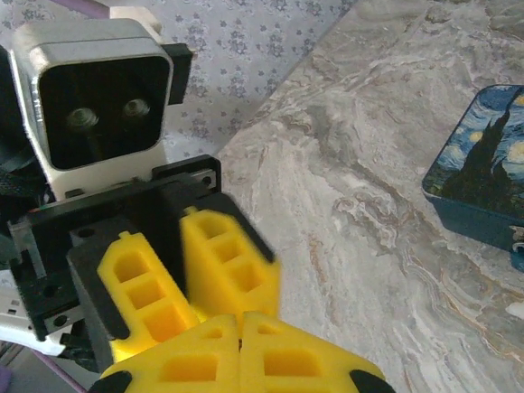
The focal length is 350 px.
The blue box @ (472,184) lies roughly 288 mm from the fingertips.
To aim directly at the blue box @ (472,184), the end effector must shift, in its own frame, down.
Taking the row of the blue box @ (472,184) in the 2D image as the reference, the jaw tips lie below it.
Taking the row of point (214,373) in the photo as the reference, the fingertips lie above it.
